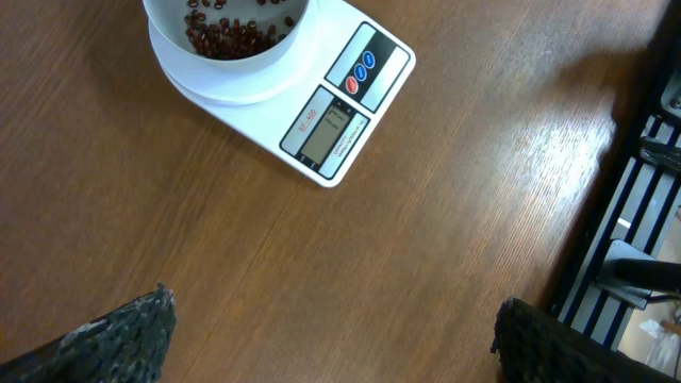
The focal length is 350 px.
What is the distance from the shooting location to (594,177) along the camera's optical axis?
1.109ft

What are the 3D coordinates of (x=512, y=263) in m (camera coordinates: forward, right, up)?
(0.325, 0.162, -0.067)

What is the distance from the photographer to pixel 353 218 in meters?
0.320

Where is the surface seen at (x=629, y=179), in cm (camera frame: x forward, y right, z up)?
(32.2, 27.2, 1.2)

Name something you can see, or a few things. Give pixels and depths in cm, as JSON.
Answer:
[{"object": "scale", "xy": [341, 106], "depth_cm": 31.0}]

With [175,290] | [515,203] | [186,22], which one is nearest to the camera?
[186,22]

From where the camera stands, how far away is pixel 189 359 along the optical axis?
0.299m

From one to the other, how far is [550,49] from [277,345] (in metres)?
0.392

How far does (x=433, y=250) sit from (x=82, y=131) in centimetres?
34.2

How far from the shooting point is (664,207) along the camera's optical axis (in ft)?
1.054

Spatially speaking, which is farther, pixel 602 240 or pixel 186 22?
pixel 602 240

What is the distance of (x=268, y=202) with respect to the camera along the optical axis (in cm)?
31.6

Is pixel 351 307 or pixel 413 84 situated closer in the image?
pixel 351 307

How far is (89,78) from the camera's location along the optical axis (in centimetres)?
31.9

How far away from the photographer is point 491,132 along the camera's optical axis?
336mm

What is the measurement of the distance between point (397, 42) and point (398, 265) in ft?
0.679

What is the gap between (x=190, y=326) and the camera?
0.990ft

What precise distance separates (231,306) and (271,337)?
0.045 meters
